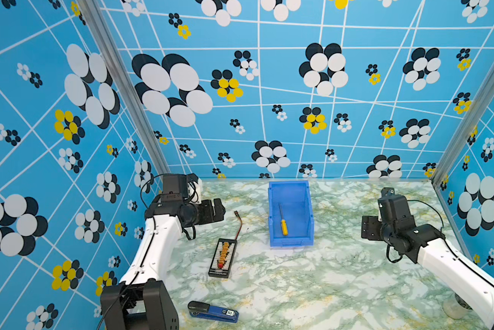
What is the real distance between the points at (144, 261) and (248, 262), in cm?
51.6
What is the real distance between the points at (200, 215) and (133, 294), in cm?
32.4
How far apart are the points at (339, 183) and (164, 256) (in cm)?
85.6
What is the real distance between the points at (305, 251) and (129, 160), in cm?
71.2
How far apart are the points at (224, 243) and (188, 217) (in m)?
0.357
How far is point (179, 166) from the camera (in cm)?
122.8
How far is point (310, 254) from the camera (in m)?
0.998
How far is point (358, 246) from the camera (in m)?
1.018
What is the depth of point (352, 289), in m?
0.918
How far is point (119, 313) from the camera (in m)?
0.434
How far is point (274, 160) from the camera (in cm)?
119.6
